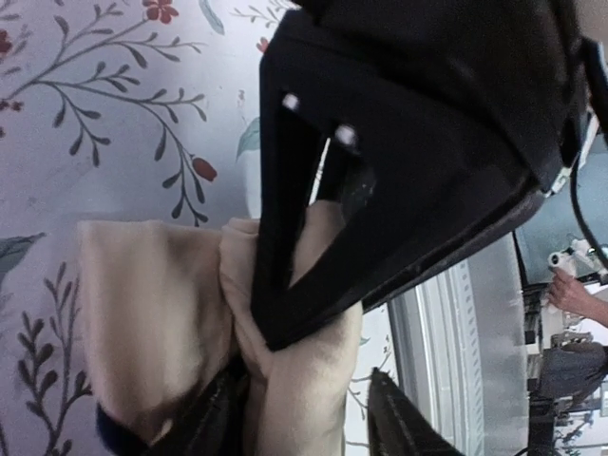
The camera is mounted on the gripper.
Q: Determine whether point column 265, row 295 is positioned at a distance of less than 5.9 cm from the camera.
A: no
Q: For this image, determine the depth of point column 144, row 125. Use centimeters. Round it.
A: 10 cm
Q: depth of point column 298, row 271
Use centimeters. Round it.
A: 9 cm
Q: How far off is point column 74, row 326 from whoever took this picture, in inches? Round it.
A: 3 in
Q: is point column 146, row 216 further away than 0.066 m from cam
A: yes
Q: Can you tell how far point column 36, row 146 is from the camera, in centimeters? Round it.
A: 7 cm
